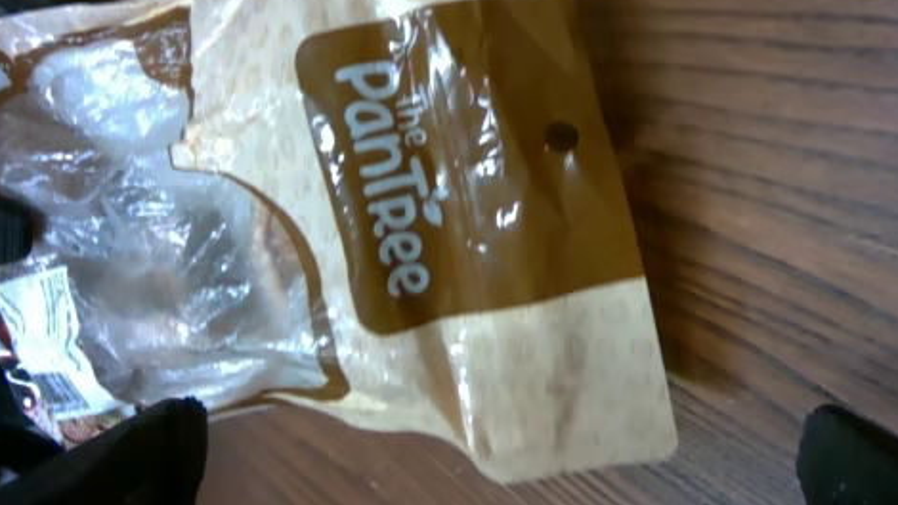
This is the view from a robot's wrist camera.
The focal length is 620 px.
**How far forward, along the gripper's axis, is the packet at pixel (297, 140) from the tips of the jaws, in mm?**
~78 millimetres

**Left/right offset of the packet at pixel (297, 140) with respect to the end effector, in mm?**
54 millimetres left

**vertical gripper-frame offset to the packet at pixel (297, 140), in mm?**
21 millimetres up

